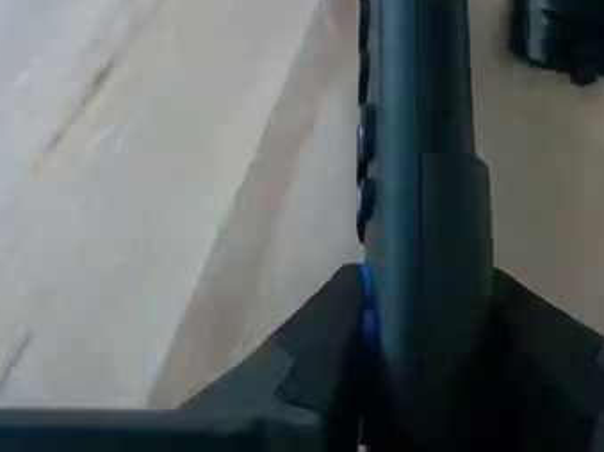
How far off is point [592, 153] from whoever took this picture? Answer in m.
Roughly 0.119 m.
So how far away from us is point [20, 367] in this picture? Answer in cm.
Roughly 11.6 cm.
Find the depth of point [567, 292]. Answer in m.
Roughly 0.114 m.
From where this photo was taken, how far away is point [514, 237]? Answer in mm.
Roughly 117 mm.
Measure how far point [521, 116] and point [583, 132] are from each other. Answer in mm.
Roughly 14 mm.
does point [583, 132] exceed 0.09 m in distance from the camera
Yes.
